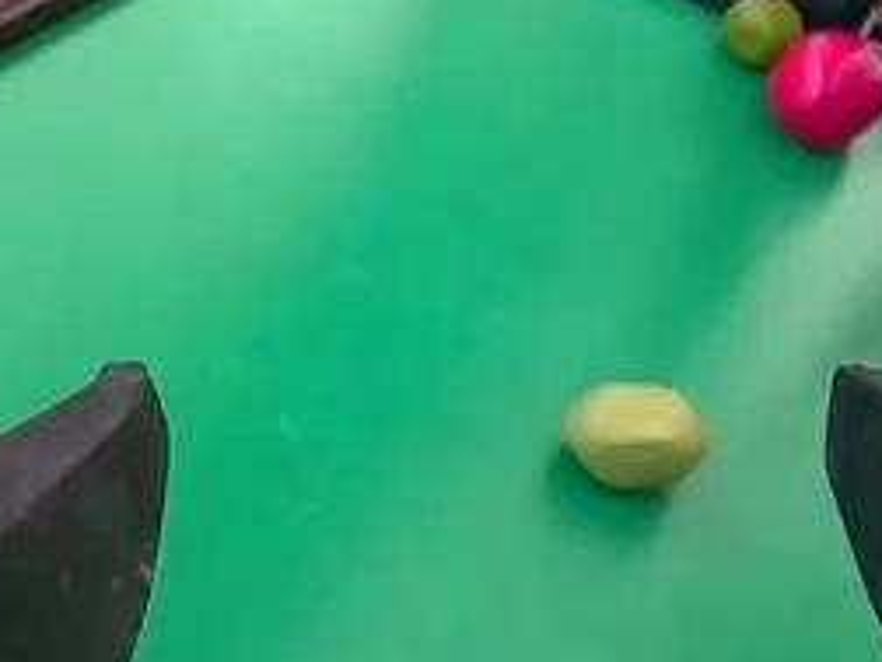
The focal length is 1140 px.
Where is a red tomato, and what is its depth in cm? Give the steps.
Location: (831, 78)
Edge pixels: (788, 128), (869, 47)
Size in pixels = √((869 - 788)² + (128 - 47)²) = 115 px
Real size ≈ 6.8 cm
Distance = focal length × real size / size in pixels = 1140 × 6.8 / 115 = 67.4 cm
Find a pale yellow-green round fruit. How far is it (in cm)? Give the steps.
Location: (638, 436)
Edge pixels: (565, 436), (705, 436)
Size in pixels = 705 - 565 = 140 px
Real size ≈ 5.7 cm
Distance = focal length × real size / size in pixels = 1140 × 5.7 / 140 = 46.4 cm
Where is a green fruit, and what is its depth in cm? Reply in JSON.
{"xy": [761, 15], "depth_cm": 76.6}
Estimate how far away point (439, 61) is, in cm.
70.5
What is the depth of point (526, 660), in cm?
42.0
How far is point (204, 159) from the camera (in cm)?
59.7
